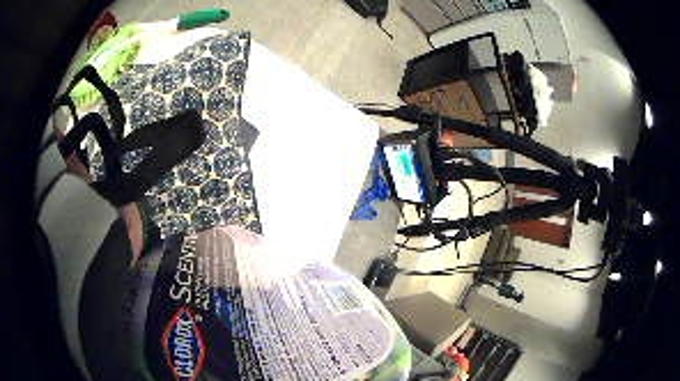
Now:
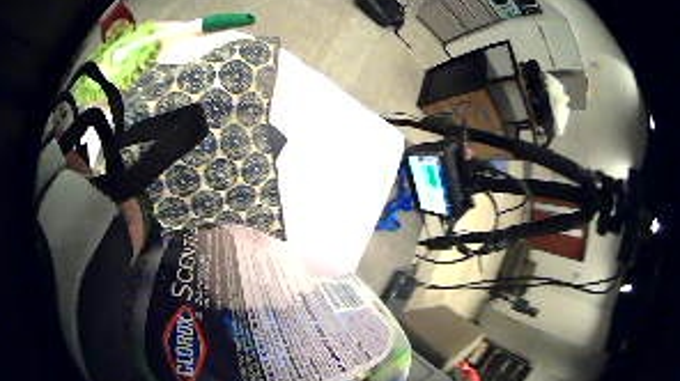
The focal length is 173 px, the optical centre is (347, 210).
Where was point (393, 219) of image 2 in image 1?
[370, 208]
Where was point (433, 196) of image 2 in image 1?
[408, 184]
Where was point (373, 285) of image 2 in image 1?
[353, 274]
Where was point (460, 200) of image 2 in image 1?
[435, 188]
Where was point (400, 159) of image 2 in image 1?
[375, 148]
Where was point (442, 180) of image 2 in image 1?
[416, 168]
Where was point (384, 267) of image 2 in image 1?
[363, 256]
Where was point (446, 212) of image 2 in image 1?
[422, 200]
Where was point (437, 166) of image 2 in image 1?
[410, 154]
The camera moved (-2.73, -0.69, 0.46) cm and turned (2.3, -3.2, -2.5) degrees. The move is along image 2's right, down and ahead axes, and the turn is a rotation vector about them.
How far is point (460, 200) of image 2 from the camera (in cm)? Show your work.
Match in image 1: (435, 188)
Lens distortion: too large to triangulate
Depth ≈ 27.3 cm
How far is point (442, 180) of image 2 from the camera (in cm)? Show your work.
Match in image 1: (416, 168)
Lens distortion: too large to triangulate
Depth ≈ 27.0 cm
